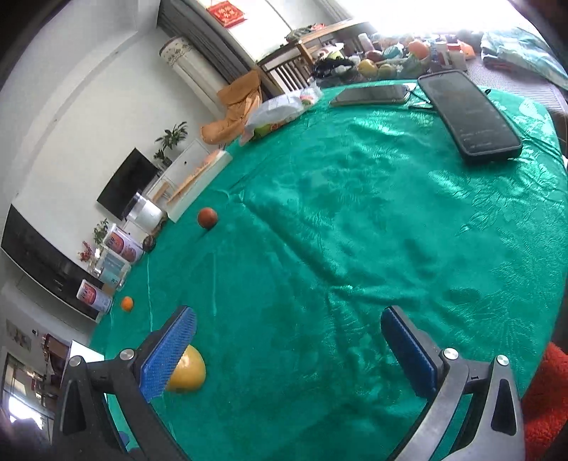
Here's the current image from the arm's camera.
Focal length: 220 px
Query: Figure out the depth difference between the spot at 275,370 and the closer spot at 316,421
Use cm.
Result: 3.8
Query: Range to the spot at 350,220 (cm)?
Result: 18.4
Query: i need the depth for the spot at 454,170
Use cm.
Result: 14.5
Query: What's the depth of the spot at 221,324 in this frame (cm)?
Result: 19.9
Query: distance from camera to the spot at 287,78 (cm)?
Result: 171.2
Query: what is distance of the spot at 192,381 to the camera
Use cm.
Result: 15.1
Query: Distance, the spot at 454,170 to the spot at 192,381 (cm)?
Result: 29.8
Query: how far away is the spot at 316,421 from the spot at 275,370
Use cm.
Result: 5.1
